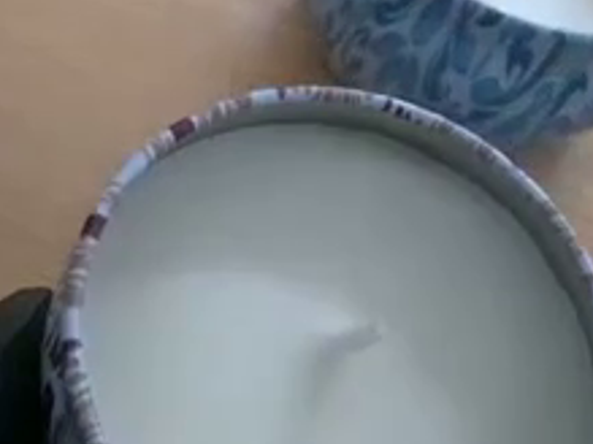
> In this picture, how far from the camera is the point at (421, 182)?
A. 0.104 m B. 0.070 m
A
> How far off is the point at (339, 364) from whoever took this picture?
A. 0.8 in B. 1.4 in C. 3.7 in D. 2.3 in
C
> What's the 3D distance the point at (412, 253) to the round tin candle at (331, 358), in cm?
1.6 cm
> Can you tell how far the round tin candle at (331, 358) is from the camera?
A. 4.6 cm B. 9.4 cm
B
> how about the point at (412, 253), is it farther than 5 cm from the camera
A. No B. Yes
B
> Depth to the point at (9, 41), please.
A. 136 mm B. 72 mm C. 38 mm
A
